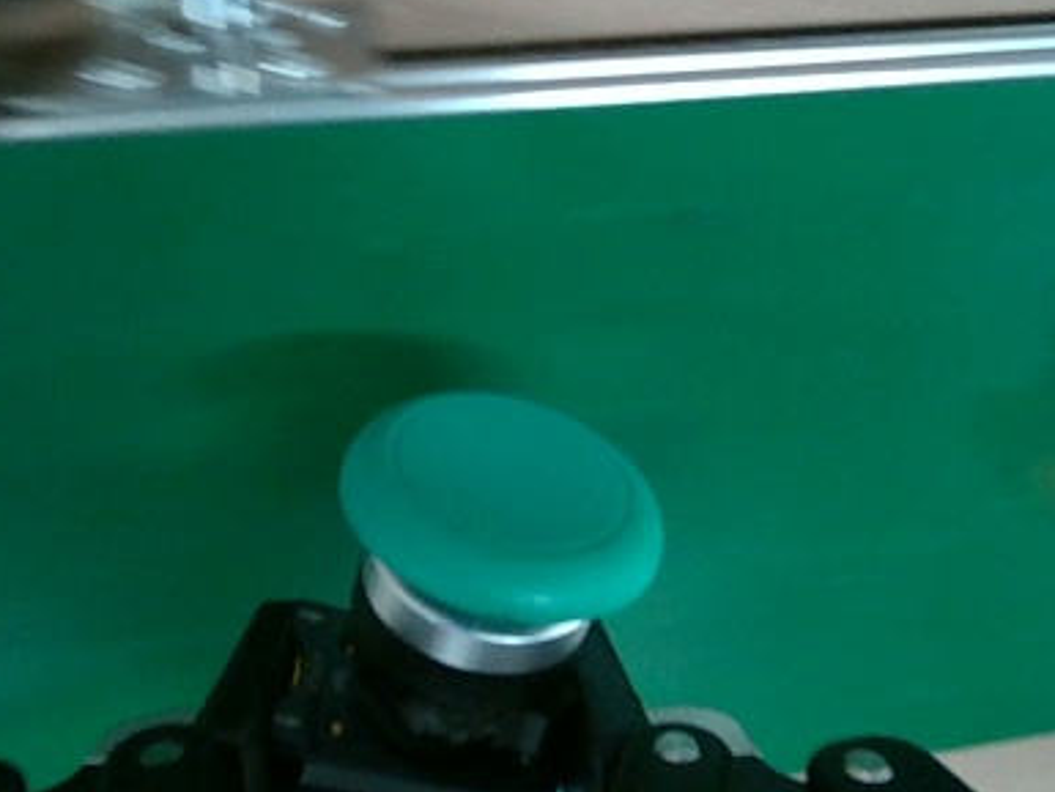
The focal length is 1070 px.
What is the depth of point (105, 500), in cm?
17.0
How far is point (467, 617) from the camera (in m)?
0.119
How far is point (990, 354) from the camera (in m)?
0.188
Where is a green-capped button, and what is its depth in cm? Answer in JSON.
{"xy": [494, 500], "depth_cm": 12.7}
